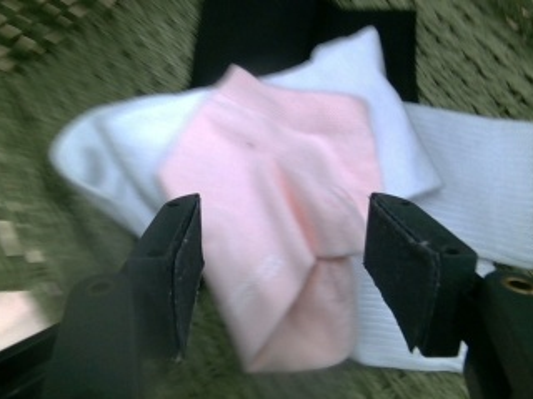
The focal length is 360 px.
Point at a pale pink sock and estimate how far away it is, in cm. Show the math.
Position in the image: (273, 153)
Edge pixels: (239, 355), (285, 91)
Size in pixels = √((285 − 239)² + (355 − 91)²) = 268 px
Actual size ≈ 11.1 cm
Distance from the camera = focal length × actual size ÷ size in pixels = 360 × 11.1 ÷ 268 = 14.9 cm
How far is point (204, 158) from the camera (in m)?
0.152
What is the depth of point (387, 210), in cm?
9.0
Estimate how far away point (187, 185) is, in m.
0.151
